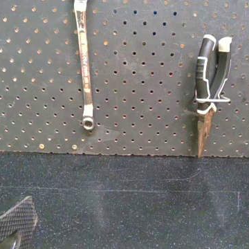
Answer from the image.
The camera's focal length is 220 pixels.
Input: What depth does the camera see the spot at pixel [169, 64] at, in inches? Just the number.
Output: 12.1
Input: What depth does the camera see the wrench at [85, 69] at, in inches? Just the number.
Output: 12.0
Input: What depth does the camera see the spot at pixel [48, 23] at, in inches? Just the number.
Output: 11.8
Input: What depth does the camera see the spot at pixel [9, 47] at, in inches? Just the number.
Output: 12.3
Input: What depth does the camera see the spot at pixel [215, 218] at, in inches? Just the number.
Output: 10.2
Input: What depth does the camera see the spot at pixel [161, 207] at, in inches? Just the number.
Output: 10.8
